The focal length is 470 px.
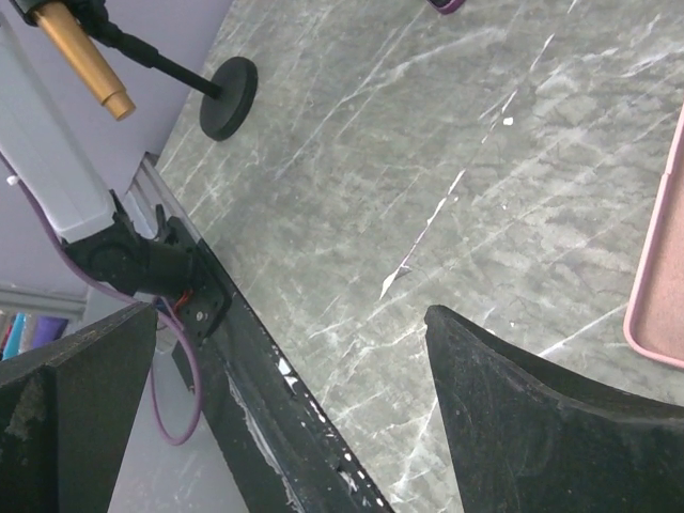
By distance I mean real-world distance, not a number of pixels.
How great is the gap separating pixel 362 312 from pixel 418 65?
0.207 meters

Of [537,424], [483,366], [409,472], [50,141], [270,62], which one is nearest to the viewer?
[537,424]

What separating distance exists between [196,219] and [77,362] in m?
0.512

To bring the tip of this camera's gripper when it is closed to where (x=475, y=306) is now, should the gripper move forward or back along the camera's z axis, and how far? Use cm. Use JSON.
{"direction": "forward", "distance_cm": 15.8}

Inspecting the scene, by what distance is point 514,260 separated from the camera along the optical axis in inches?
11.66

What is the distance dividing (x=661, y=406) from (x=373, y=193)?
0.323 metres

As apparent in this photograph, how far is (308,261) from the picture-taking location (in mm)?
422

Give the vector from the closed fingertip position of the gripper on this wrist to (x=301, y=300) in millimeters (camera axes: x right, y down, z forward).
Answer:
(-20, 22, 268)

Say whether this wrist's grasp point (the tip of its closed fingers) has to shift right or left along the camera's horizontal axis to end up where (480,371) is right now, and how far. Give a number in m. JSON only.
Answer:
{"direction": "right", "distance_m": 0.047}

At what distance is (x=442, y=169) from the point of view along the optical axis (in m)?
0.347

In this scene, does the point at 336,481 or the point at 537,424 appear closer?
the point at 537,424

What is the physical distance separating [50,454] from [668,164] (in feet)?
0.929

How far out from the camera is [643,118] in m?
0.266

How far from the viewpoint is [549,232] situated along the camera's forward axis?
28.5cm

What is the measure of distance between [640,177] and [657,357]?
96 millimetres

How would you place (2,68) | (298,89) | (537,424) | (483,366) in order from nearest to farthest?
(537,424) < (483,366) < (2,68) < (298,89)

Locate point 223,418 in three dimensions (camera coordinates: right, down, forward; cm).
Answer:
(-11.6, 15.8, 44.6)

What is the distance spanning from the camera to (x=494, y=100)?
1.086 feet

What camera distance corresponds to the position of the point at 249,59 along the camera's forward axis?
1.913ft

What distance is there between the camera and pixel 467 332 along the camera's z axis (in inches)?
4.50

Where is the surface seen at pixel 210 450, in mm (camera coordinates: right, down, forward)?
(-132, 193, 453)

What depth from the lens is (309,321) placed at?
405 millimetres

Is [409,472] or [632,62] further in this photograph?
[409,472]

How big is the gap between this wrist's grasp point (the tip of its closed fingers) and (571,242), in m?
0.198

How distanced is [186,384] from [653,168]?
461 millimetres

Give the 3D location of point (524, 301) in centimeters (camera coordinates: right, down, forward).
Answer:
(10.8, 2.7, 28.6)

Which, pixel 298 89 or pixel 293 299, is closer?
pixel 293 299
